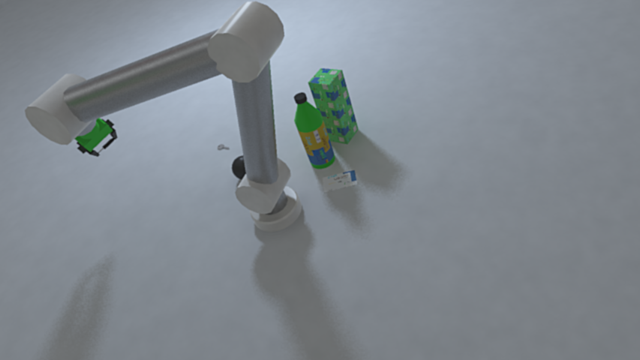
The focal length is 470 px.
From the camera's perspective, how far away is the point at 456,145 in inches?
46.10

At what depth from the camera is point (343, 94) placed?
47.89 inches

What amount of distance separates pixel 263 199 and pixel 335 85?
345 millimetres

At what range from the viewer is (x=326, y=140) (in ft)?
3.943

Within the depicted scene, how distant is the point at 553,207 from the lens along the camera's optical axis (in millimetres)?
968

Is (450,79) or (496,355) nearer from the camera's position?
(496,355)

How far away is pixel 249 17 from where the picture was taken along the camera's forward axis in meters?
0.775

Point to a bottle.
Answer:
(313, 133)

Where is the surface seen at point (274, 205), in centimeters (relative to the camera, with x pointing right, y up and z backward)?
(-10.4, -5.7, -106.9)

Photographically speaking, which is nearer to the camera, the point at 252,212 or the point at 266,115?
the point at 266,115

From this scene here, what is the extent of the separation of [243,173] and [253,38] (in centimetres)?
55.0

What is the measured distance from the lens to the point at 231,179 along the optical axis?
4.318ft

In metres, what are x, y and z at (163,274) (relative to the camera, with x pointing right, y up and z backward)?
(-0.372, -0.226, -1.130)

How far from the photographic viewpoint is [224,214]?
4.008ft

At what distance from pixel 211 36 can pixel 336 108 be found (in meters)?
0.472

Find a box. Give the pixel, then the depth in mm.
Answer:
(334, 104), 1199 mm

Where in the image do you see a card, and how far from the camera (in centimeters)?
(339, 181), 119.4 centimeters

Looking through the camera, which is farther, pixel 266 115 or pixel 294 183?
pixel 294 183

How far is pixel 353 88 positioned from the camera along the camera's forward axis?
147.2 centimetres

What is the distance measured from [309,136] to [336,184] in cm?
13.8
